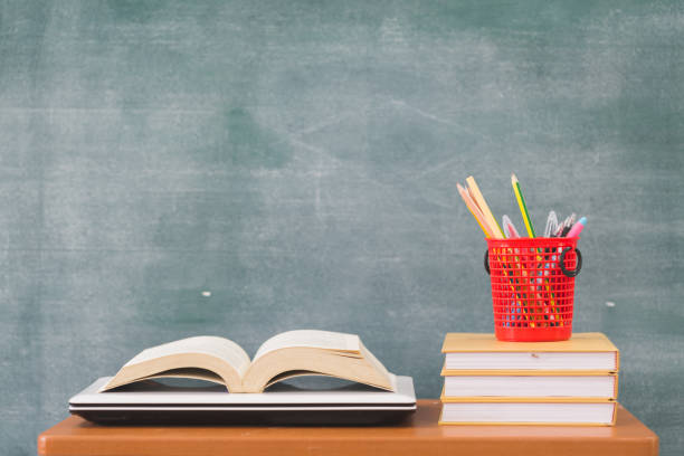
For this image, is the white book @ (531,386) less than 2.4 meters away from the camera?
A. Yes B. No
A.

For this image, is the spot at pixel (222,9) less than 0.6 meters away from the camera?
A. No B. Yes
A.

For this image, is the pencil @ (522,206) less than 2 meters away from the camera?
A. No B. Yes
B.

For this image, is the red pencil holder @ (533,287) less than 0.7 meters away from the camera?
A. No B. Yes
A.

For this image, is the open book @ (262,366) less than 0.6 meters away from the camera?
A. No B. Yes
A.

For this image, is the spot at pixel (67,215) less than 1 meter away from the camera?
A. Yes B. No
B.

